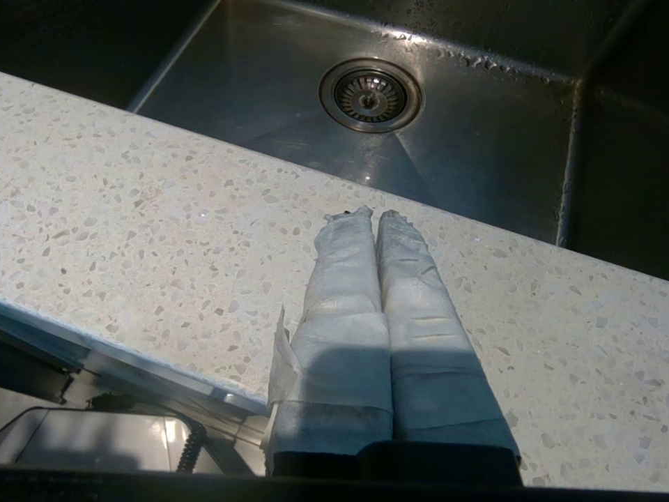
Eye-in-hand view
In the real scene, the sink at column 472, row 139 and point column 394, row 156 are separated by 0.09m, point to point.
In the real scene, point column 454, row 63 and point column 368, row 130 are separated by 0.15m, point to point.
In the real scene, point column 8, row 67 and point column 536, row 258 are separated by 0.41m, point to point.
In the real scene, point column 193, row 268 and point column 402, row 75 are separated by 0.45m, point to point.
